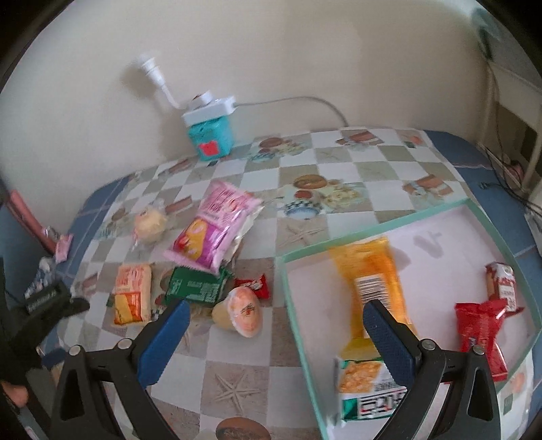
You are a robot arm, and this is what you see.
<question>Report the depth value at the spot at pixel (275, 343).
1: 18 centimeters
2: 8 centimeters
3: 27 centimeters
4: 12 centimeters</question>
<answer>1</answer>
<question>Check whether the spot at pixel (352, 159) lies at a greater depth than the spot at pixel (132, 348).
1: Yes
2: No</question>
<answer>1</answer>
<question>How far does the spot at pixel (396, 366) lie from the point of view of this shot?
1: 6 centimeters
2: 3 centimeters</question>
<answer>1</answer>
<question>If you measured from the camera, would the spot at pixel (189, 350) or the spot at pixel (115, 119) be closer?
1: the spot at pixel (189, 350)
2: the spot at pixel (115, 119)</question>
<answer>1</answer>
